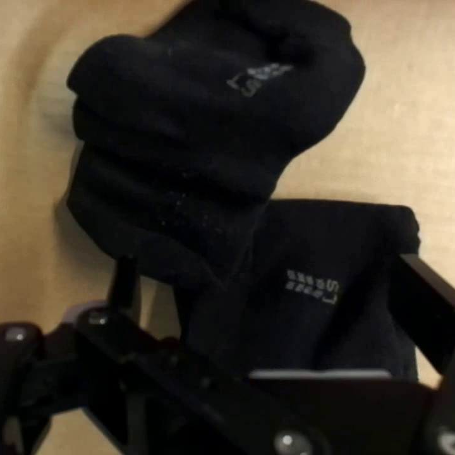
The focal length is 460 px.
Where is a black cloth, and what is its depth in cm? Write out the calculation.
Position in the image: (211, 97)
Opposite edges: (94, 44), (280, 174)
Size in the image = √((280 - 94)² + (174 - 44)²) = 227 px
Real size ≈ 8.2 cm
Distance = focal length · real size / size in the image = 460 · 8.2 / 227 = 16.6 cm
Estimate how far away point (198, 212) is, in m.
0.18
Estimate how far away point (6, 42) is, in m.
0.19
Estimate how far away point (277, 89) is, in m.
0.16
